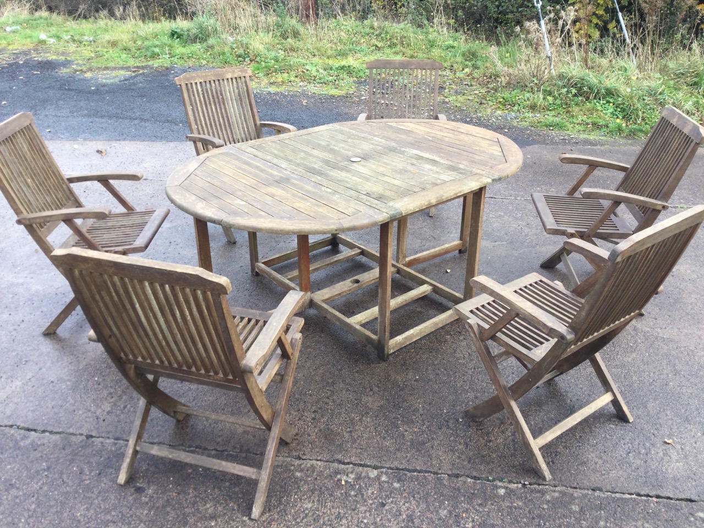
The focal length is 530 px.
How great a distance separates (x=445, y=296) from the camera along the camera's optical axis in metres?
3.30

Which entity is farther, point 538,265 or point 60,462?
point 538,265

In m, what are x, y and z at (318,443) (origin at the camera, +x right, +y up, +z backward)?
(-0.15, -0.80, -2.38)

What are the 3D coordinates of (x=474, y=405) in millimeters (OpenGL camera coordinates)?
(595, -686, -2590)

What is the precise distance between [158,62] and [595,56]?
6806 millimetres

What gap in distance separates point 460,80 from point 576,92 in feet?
5.89

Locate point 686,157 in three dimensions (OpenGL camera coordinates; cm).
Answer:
(181, 58, -289)

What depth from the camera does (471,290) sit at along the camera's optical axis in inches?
127

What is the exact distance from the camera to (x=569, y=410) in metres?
2.55

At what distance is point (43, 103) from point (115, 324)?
6.68m

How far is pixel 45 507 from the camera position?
2098mm

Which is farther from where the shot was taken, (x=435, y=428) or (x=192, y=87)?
(x=192, y=87)

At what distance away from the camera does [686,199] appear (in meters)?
4.62

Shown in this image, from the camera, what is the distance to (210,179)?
279 centimetres

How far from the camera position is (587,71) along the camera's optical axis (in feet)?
22.8

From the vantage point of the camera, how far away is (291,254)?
373 cm

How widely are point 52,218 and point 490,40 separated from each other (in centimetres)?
951

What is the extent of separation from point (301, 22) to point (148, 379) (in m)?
9.21

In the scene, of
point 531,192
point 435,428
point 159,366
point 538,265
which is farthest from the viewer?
point 531,192

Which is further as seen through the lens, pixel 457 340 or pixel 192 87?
pixel 192 87

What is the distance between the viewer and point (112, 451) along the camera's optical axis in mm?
2350

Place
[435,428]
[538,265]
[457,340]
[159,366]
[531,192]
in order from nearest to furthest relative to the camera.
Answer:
[159,366], [435,428], [457,340], [538,265], [531,192]

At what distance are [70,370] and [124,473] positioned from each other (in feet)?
2.98
